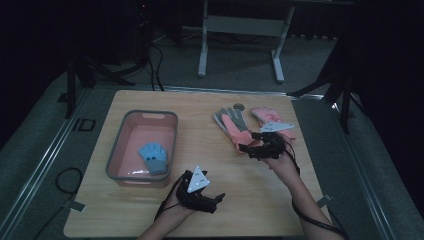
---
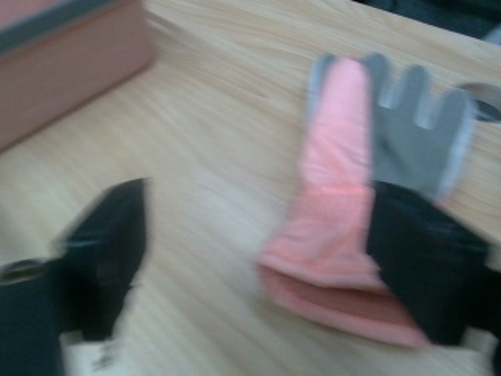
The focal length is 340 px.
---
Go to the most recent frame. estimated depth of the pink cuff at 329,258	16.5 cm
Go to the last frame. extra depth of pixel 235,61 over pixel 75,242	27.3 cm
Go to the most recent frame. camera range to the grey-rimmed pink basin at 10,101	25.0 cm
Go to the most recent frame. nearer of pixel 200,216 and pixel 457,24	pixel 200,216
